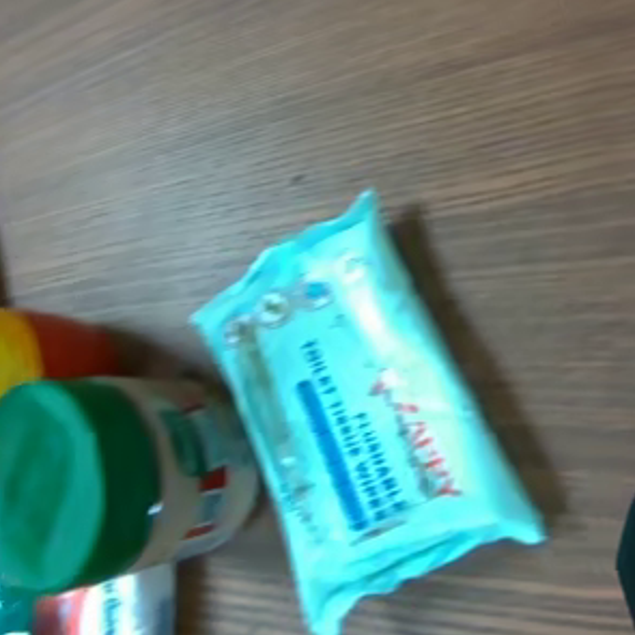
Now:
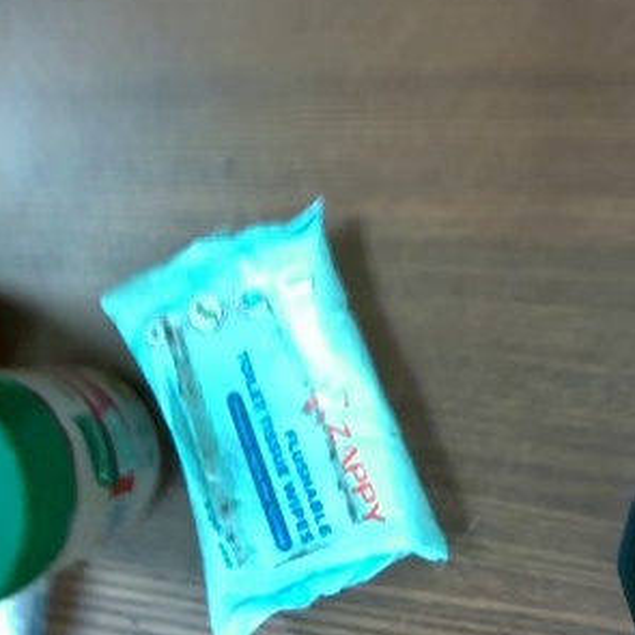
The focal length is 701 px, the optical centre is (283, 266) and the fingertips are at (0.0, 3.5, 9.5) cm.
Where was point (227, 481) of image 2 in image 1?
[300, 464]
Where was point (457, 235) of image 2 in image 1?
[517, 201]
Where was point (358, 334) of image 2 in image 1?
[424, 314]
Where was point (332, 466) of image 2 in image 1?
[402, 442]
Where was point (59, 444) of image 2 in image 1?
[140, 433]
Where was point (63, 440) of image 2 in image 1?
[145, 430]
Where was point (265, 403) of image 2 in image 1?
[335, 388]
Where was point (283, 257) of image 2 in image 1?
[339, 246]
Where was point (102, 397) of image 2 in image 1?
[194, 399]
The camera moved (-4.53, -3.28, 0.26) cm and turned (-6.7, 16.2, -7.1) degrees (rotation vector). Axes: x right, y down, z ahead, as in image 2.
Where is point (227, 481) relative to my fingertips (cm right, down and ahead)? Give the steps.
In image 1: (300, 464)
Lens distortion: small
Corrected for the turn = (300, 464) rotated by (6.7, -16.2, 7.1) degrees = (80, 372)
Parallax in x = 80 − 227 = -147 px
Pixels from centre = 80 − 283 = -203 px
Depth = (focal length × move right − pixels from centre × move ahead) ÷ parallax = (701 × (-4.53) − (-203) × 0.26) ÷ (-147) = (-3175.53 − (-52.78)) ÷ (-147) = -3122.75 ÷ (-147) = 21.2 cm
Right of the camera = (x − centre x) × depth ÷ focal length = (227 − 283) × 21.2 ÷ 701 = -1.7 cm
Down from the camera = (y − centre y) × depth ÷ focal length = (481 − 266) × 21.2 ÷ 701 = 6.5 cm
From the fingertips = (right, down, depth) − fingertips = (-1.7, 6.5, 21.2) − (0.0, 3.5, 9.5) = (-1.7, 3.0, 11.7) cm
Is that point where the fingertips would close? no
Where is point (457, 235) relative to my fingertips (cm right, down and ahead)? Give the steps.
In image 1: (517, 201)
Lens distortion: small
Corrected for the turn = (517, 201) rotated by (6.7, -16.2, 7.1) degrees = (324, 139)
Parallax in x = 324 − 457 = -133 px
Pixels from centre = 324 − 283 = 41 px
Depth = (focal length × move right − pixels from centre × move ahead) ÷ parallax = (701 × (-4.53) − 41 × 0.26) ÷ (-133) = (-3175.53 − 10.66) ÷ (-133) = -3186.19 ÷ (-133) = 24.0 cm
Right of the camera = (x − centre x) × depth ÷ focal length = (457 − 283) × 24.0 ÷ 701 = 6.0 cm
Down from the camera = (y − centre y) × depth ÷ focal length = (235 − 266) × 24.0 ÷ 701 = -1.1 cm
From the fingertips = (right, down, depth) − fingertips = (6.0, -1.1, 24.0) − (0.0, 3.5, 9.5) = (6.0, -4.6, 14.5) cm
Is that point where the fingertips would close? no
